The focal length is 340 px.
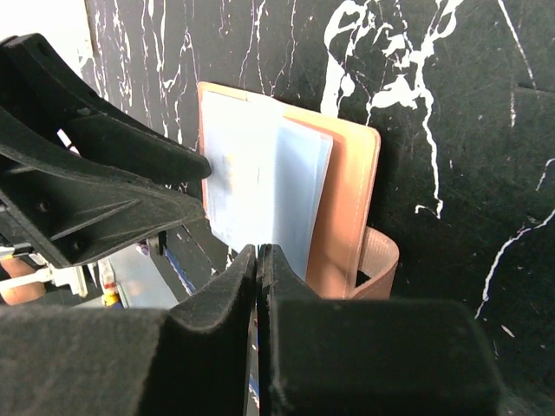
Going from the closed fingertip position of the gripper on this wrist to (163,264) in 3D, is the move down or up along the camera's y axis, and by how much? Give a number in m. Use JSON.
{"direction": "down", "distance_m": 0.052}

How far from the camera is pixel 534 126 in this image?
93 mm

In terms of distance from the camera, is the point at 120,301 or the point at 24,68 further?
the point at 120,301

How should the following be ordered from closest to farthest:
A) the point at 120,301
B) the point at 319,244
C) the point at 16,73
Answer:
the point at 319,244
the point at 16,73
the point at 120,301

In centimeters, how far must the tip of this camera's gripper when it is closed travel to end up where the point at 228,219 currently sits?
8.4

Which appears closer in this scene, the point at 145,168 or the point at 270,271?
the point at 270,271

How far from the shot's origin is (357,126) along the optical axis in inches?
5.04

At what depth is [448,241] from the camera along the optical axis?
0.399ft

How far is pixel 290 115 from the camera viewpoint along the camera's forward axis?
16.0cm

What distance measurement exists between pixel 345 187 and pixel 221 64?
130 mm

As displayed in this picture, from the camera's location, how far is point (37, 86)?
186 millimetres

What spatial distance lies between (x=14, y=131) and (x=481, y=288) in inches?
7.77

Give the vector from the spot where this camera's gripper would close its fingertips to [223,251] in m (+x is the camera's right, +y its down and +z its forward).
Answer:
(-0.037, 0.016, 0.129)

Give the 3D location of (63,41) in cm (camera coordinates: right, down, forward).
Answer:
(-35.4, -28.1, 55.7)

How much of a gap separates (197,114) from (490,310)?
223 millimetres

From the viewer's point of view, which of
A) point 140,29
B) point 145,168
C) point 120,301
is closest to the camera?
point 145,168

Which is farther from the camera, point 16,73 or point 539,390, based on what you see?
point 16,73

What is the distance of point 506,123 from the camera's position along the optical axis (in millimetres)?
98

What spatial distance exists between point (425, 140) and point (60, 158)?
158 mm

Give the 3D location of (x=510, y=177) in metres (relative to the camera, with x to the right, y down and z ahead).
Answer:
(0.070, -0.010, 0.101)

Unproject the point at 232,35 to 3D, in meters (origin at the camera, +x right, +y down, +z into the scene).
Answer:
(-0.026, -0.102, 0.198)

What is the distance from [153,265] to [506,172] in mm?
464

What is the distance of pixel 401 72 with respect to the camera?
0.396ft

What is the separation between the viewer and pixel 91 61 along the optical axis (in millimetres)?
499

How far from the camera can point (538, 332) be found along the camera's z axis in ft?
0.343

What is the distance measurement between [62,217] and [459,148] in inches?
7.47

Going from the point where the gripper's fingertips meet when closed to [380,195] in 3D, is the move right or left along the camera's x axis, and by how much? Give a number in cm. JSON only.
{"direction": "right", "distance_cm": 5.0}
